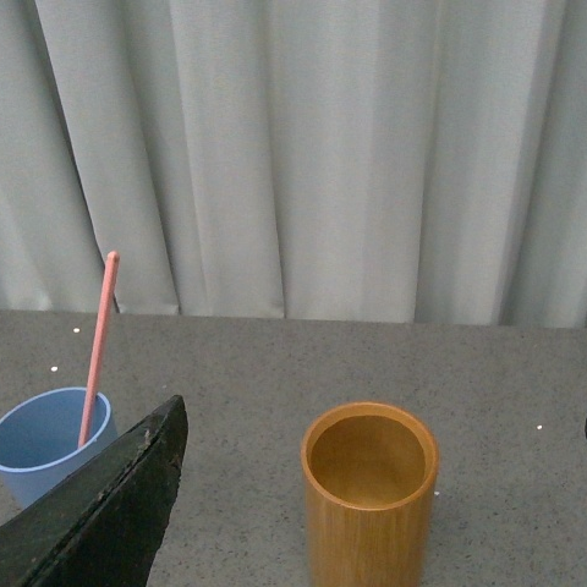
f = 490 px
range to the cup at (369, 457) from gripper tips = 25.4 cm.
